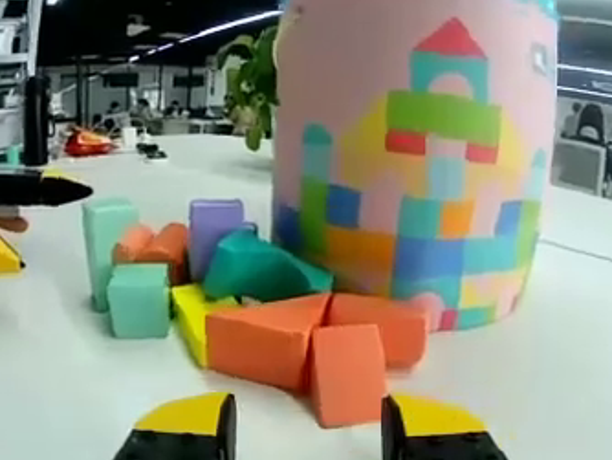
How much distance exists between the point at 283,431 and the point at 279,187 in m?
0.15

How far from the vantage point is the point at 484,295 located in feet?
0.65

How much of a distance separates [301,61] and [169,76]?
20.007 feet

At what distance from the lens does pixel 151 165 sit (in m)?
0.72

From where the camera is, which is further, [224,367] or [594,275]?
[594,275]

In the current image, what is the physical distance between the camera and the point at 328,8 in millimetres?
175

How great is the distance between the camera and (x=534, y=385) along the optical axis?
0.15m

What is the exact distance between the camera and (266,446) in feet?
0.40

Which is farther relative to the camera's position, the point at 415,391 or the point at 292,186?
the point at 292,186

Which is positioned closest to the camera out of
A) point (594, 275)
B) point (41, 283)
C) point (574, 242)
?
point (41, 283)

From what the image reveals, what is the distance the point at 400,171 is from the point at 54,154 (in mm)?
1041

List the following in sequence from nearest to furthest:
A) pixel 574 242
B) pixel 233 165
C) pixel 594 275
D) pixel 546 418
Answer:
pixel 546 418, pixel 594 275, pixel 574 242, pixel 233 165

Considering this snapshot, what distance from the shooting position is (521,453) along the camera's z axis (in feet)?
0.37

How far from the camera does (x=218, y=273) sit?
0.19 metres

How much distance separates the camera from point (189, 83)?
5.39m

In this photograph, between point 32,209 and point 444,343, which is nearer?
point 444,343

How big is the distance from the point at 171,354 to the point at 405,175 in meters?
0.14

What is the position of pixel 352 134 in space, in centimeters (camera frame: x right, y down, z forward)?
(2.3, -4.6, 18.3)

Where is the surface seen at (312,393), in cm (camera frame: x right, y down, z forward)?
(0.3, 6.6, 14.6)

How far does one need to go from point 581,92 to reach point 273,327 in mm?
6014

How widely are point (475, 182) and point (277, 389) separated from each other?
5.26 inches

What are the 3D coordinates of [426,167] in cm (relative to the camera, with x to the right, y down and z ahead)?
(5.7, -2.9, 17.5)

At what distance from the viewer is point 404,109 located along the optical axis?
0.557 feet
